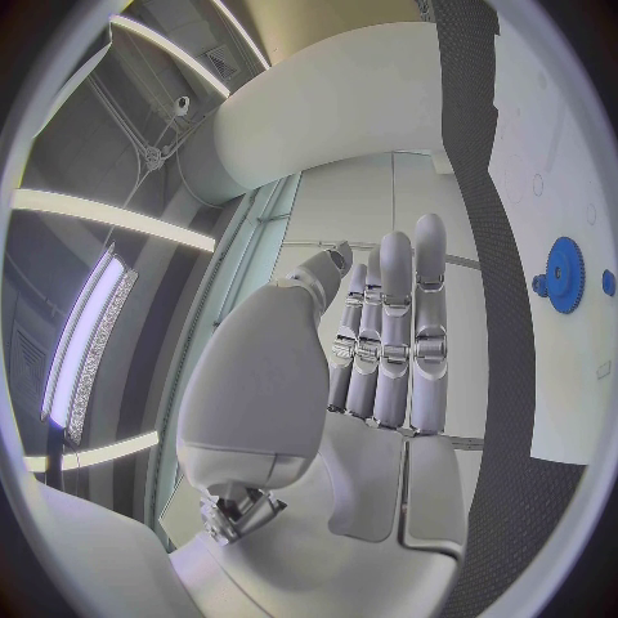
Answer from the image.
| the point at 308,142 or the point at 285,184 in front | the point at 308,142 |
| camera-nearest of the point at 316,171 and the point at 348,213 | the point at 348,213 |
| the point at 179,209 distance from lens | 1.5 meters |
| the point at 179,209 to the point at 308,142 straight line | 1.5 meters |
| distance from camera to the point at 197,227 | 1.7 meters |
